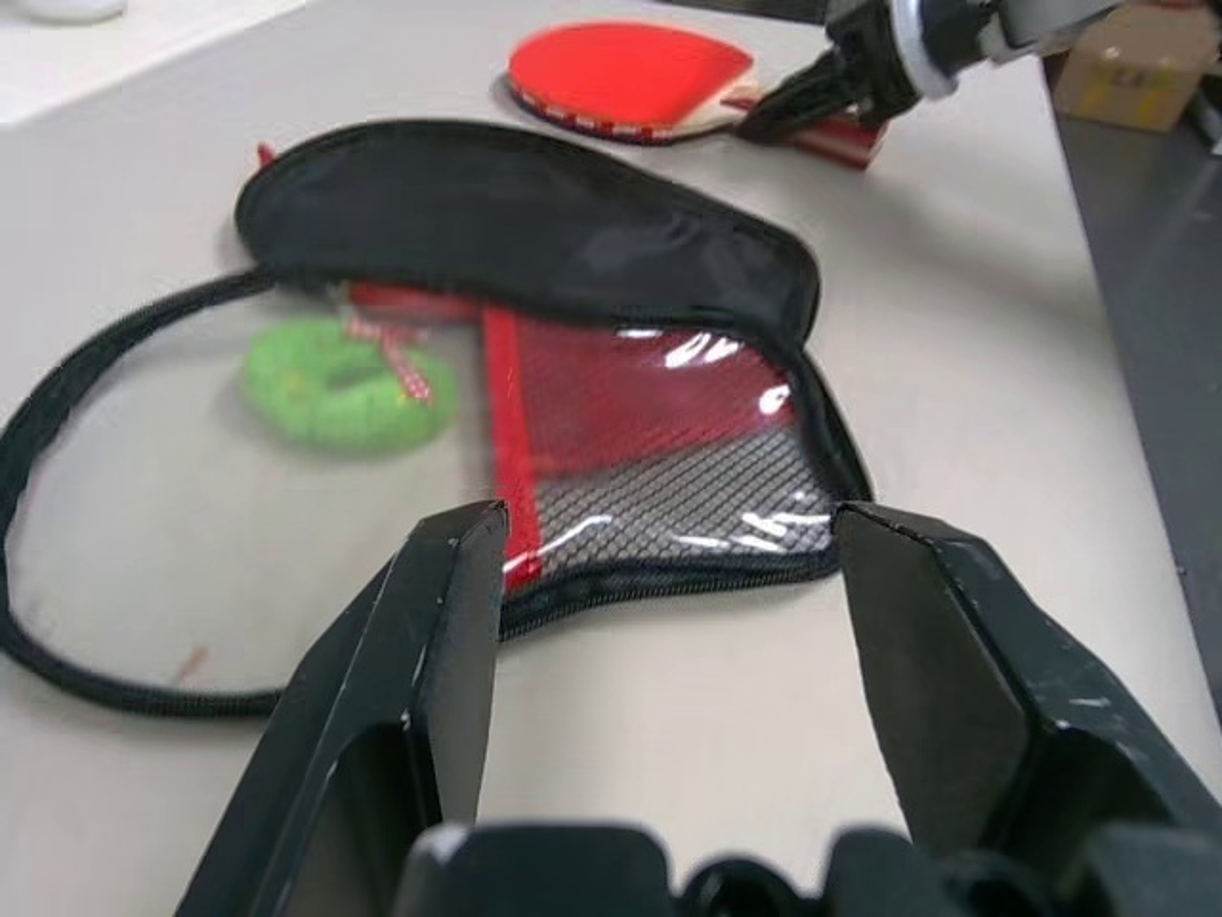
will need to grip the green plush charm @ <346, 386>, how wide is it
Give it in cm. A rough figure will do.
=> 7
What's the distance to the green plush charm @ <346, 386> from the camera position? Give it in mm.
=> 254
